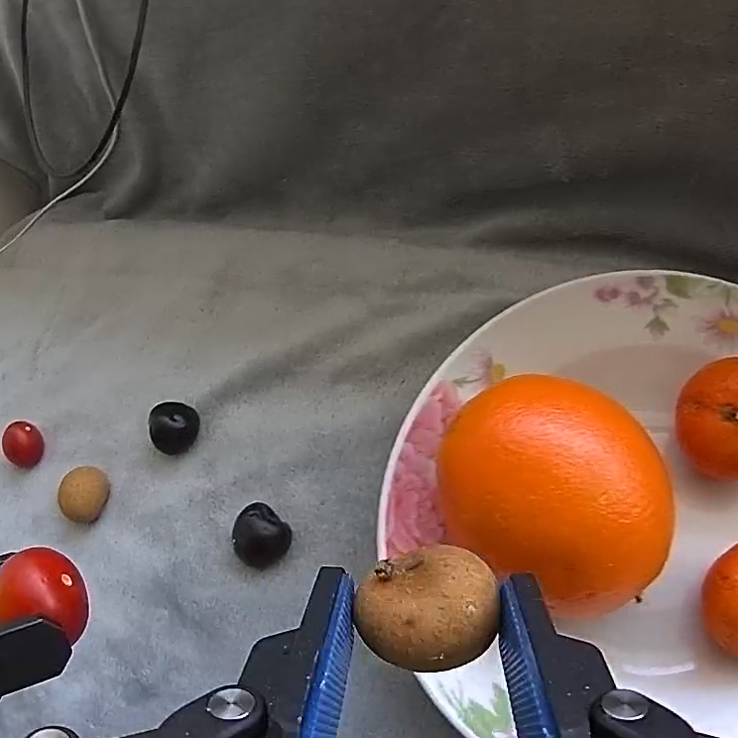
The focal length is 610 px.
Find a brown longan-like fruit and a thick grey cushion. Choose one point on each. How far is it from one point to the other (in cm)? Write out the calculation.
Brown longan-like fruit: at (429, 607), depth ≈ 11.1 cm
Thick grey cushion: at (615, 57), depth ≈ 18.5 cm
Difference in the image plane ≈ 18.3 cm
Depth difference = 18.5 - 11.1 = 7.4 cm
Total distance = √(difference in the image plane² + depth difference²) = √(18.3² + 7.4²) = 19.7 cm
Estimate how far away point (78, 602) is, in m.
0.146
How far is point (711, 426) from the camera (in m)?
0.179
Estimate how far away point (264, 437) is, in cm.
25.8
